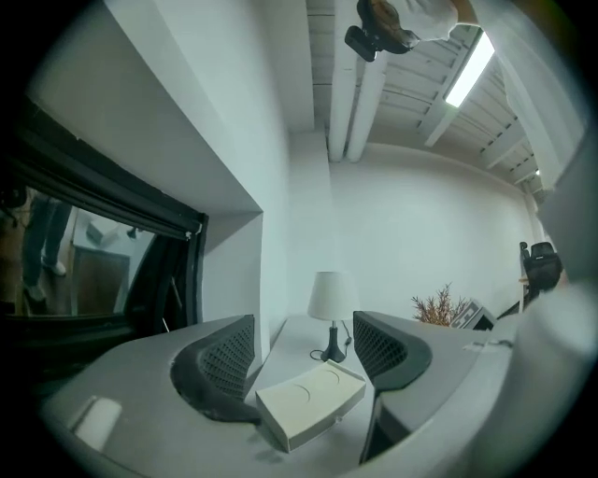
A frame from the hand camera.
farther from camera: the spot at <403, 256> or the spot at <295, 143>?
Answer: the spot at <295, 143>
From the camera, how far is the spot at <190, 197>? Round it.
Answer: 41 centimetres
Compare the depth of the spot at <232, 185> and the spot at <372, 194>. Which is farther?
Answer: the spot at <372, 194>
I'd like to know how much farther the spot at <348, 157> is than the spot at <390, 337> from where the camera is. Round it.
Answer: 136 centimetres
